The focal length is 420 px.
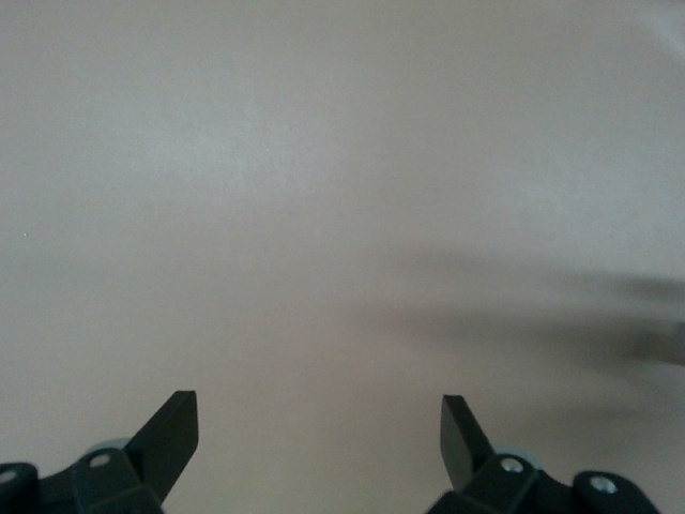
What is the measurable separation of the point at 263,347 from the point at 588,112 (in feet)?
1.90

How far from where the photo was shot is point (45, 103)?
588 mm

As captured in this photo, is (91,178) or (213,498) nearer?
(91,178)

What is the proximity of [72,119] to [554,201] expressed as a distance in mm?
705

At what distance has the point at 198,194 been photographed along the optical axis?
0.60 m

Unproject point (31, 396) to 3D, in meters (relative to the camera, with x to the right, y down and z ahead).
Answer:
(-0.492, 0.211, 0.643)

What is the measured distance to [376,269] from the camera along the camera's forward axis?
0.61 metres

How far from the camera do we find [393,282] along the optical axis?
0.61 m

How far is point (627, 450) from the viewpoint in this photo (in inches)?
25.19

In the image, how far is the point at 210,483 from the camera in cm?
65.9

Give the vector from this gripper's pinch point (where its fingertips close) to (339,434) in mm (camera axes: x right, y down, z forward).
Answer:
(1, 207, 480)

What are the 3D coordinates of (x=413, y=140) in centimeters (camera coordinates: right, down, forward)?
(9.6, -17.2, 58.9)

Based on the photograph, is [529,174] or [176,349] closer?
[529,174]

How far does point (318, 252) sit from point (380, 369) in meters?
0.20

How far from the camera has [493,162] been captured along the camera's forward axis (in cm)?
59.1

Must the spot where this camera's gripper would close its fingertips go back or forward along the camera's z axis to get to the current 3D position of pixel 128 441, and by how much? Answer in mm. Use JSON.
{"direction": "back", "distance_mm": 48}

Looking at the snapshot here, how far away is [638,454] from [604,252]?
1.067 feet

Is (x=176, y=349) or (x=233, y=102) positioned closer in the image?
(x=233, y=102)

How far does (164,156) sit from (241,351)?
0.31 metres

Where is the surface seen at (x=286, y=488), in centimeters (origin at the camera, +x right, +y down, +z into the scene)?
(-9.5, 36.2, 65.7)

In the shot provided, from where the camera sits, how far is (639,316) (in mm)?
615

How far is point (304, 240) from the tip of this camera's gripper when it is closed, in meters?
0.46

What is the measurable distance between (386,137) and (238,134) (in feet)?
0.70

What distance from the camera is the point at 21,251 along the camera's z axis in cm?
61.5

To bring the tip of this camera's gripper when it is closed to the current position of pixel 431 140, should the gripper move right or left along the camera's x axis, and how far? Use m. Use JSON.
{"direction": "right", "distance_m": 0.133}
